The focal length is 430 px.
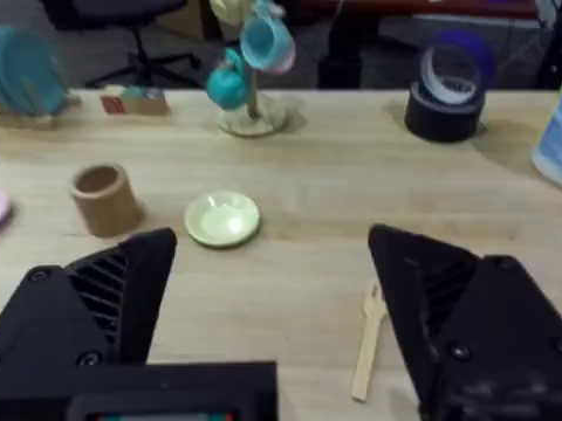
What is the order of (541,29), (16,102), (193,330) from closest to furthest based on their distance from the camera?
(193,330)
(16,102)
(541,29)

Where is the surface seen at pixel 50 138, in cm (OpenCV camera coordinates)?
(-32.1, -10.1, 58.7)

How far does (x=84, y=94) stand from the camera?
674mm

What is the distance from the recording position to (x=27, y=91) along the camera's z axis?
1.862ft

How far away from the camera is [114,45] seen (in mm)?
2880

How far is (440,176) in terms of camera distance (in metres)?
0.522

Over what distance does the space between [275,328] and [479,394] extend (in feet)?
0.938

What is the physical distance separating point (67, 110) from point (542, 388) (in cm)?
68.9

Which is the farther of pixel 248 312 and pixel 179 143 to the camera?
pixel 179 143

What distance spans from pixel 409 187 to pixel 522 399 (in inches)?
16.54

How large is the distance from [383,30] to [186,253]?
2.810m

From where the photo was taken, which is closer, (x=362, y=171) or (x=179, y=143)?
(x=362, y=171)

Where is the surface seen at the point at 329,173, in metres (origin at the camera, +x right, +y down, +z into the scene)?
(0.059, -0.045, 0.526)

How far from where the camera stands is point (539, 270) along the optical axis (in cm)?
41.9

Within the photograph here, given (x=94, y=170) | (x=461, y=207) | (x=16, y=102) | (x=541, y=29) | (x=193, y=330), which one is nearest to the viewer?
(x=193, y=330)

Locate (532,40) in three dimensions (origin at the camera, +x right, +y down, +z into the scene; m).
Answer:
(1.640, -1.117, 2.830)

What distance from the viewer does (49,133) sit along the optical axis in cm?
59.6

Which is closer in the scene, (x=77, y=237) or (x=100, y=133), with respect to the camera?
(x=77, y=237)

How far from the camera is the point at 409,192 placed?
50.0cm

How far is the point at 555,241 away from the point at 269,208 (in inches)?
11.69

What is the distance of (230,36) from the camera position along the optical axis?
2903 millimetres

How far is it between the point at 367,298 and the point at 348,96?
366mm

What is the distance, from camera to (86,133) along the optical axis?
1.952 feet
